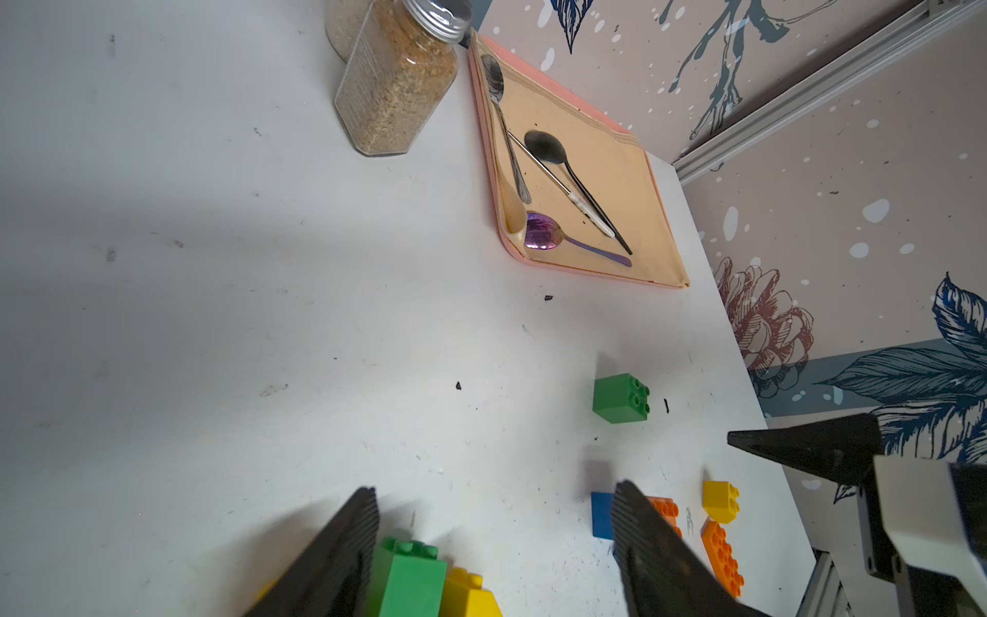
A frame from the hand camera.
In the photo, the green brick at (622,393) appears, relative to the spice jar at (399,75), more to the right.
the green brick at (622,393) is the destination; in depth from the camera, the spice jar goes farther
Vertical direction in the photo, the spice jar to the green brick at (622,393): down.
